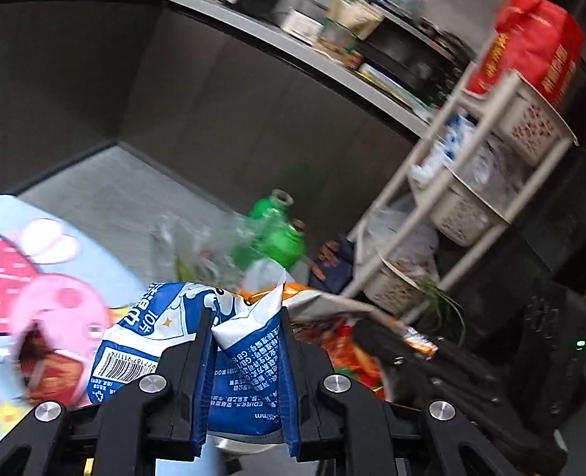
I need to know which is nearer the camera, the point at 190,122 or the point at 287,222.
the point at 287,222
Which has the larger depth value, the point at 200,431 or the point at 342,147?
the point at 342,147
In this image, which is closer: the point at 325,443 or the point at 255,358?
the point at 325,443
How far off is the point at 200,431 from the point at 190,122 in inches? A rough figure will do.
55 inches
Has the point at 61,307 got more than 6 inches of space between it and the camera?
yes
